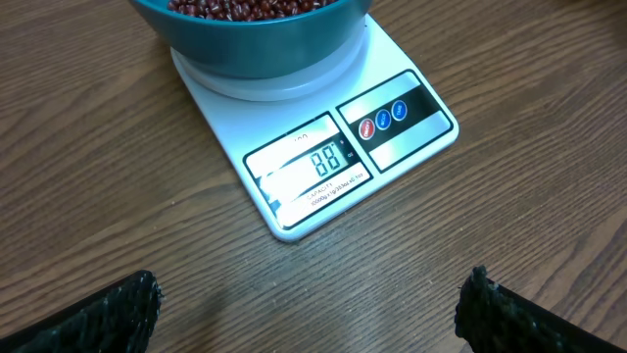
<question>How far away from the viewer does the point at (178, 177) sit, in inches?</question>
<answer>8.7 in.</answer>
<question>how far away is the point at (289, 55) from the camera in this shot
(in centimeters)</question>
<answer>17.2 cm.</answer>
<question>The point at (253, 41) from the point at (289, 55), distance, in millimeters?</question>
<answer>25 mm.</answer>
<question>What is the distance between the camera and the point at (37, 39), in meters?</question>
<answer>0.261 m.</answer>
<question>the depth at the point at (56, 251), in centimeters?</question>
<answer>19.9 cm.</answer>
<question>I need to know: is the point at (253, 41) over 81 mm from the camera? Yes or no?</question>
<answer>Yes.</answer>
